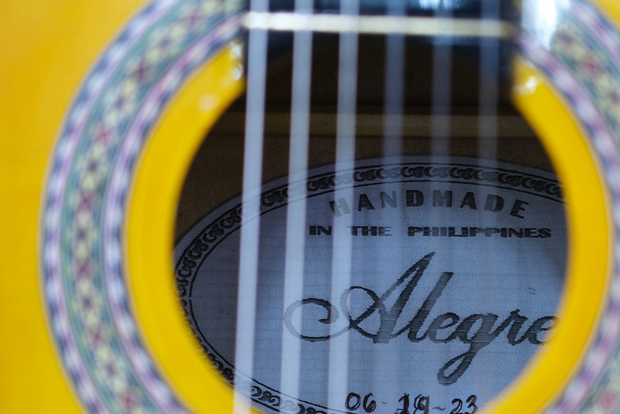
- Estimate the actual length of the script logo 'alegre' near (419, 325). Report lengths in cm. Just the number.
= 6.7
